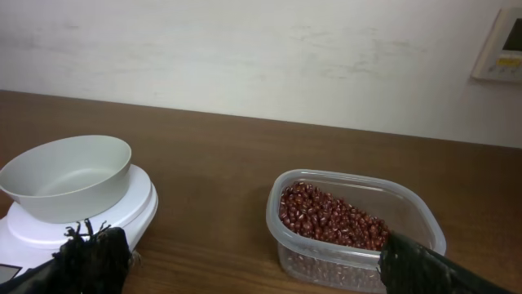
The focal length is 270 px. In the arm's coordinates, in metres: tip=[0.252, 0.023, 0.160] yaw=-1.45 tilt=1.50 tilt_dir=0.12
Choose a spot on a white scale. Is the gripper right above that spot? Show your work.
White scale: at (33, 238)
Going straight down, the gripper lands: below the picture
Error right in the picture ≈ -0.212 m
Error up in the picture ≈ 0.111 m
Picture right, in the arm's axes = (cos(yaw), sin(yaw)) = (cos(-1.45), sin(-1.45)) = (0.121, -0.993)
Picture up, in the arm's axes = (-sin(yaw), cos(yaw)) = (0.993, 0.121)
Move = error right × picture right + error up × picture up = -0.212 × (0.121, -0.993) + 0.111 × (0.993, 0.121) = (0.085, 0.224) m
Target = tip + move = (0.252, 0.023) + (0.085, 0.224) = (0.337, 0.247) m
Length of the move = √(0.085² + 0.224²) = 0.240 m
Lined up (within 0.02 m)? 0.240 ≥ 0.02, so no
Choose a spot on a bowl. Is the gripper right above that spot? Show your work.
Bowl: at (64, 179)
Going straight down, the gripper lands: below the picture
Error right in the picture ≈ -0.235 m
Error up in the picture ≈ 0.195 m
Picture right, in the arm's axes = (cos(yaw), sin(yaw)) = (cos(-1.45), sin(-1.45)) = (0.121, -0.993)
Picture up, in the arm's axes = (-sin(yaw), cos(yaw)) = (0.993, 0.121)
Move = error right × picture right + error up × picture up = -0.235 × (0.121, -0.993) + 0.195 × (0.993, 0.121) = (0.165, 0.257) m
Target = tip + move = (0.252, 0.023) + (0.165, 0.257) = (0.417, 0.280) m
Length of the move = √(0.165² + 0.257²) = 0.305 m
Lined up (within 0.02 m)? 0.305 ≥ 0.02, so no
